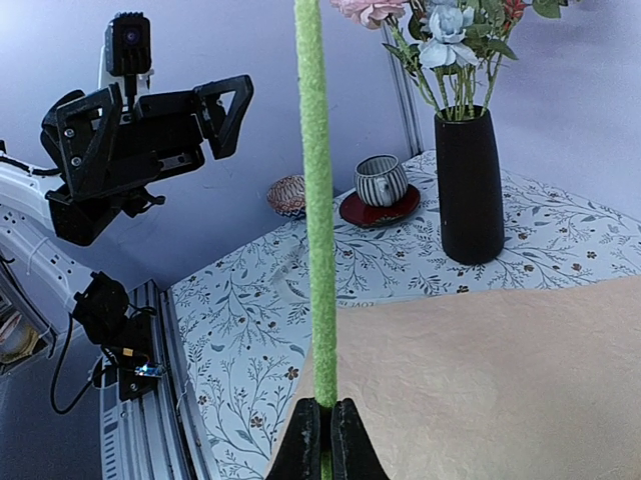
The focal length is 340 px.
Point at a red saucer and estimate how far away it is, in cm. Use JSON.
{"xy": [364, 215], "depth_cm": 63.1}
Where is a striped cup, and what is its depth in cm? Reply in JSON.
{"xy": [379, 177], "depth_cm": 59.1}
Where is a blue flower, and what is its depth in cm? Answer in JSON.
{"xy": [446, 49], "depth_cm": 30.1}
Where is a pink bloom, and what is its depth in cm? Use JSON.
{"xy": [366, 12], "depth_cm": 31.5}
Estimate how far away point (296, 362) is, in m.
0.41
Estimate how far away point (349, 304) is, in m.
0.47
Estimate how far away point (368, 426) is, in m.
0.31
